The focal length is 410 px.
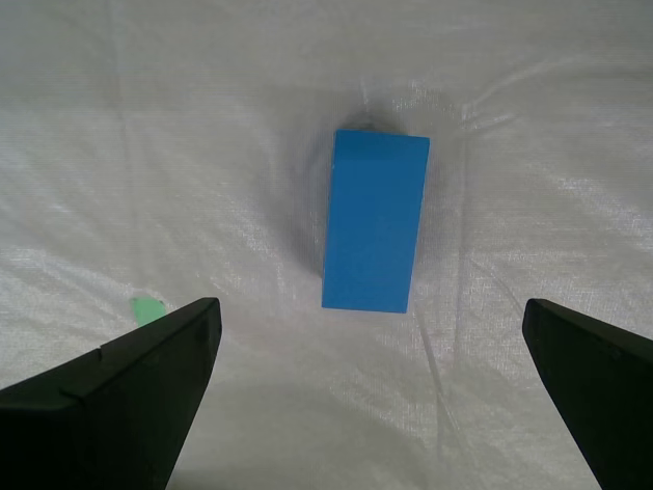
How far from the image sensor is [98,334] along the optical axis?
0.233 m

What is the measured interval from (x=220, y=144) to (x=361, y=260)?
0.092 m

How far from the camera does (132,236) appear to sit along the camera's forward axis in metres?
0.217

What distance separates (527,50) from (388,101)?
0.071m

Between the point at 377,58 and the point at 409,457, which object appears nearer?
the point at 377,58

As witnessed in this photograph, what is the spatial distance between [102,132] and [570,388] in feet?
0.705

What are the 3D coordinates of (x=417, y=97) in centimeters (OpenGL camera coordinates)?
(4.5, 7.3, -20.1)

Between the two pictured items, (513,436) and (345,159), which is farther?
(513,436)

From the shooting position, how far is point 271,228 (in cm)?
21.8

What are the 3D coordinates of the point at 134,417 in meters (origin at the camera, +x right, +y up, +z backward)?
(-0.033, -0.029, -0.069)

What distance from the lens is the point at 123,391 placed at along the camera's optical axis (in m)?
0.066

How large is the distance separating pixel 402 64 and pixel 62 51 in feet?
0.521

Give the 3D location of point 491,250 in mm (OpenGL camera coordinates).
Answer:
(91, -3, -222)

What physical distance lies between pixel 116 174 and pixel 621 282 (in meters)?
0.279

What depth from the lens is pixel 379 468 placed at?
0.847 feet

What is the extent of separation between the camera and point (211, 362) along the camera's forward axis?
0.100 meters

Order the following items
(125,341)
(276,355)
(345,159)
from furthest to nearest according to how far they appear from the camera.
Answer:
(276,355), (345,159), (125,341)

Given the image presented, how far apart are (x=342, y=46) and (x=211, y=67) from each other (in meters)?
0.063

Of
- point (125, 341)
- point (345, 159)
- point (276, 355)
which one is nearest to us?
point (125, 341)

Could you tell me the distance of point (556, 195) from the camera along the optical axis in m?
0.214

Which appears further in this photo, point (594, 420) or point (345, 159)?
point (345, 159)

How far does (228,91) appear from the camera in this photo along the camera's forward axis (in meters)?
0.197

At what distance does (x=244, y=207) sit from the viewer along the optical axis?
214mm
